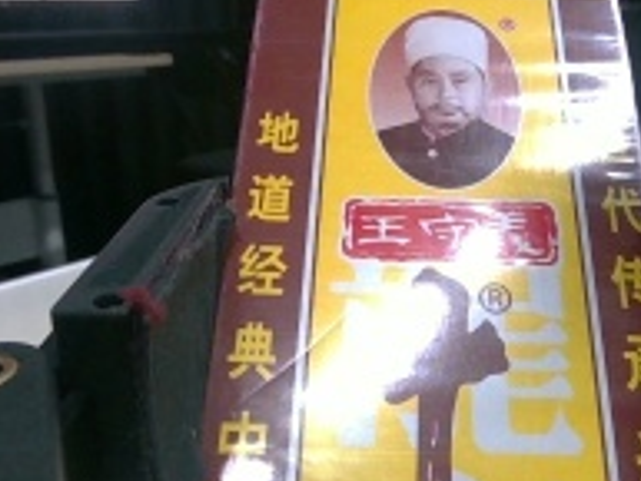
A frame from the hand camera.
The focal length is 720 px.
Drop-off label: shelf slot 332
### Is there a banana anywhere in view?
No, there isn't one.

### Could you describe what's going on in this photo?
A glossy yellow and maroon package with Chinese writing and an oval portrait of a man in a white cap fills much of the view. A dark, blocky piece with a small reddish patch is beside it on the left. The background is mostly dark, with a pale surface partly visible.

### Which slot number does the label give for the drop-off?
The label gives slot 332.

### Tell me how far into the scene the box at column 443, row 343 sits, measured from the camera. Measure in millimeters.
roughly 80 millimetres

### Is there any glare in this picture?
Yes, bright reflections wash out parts of the glossy surface.

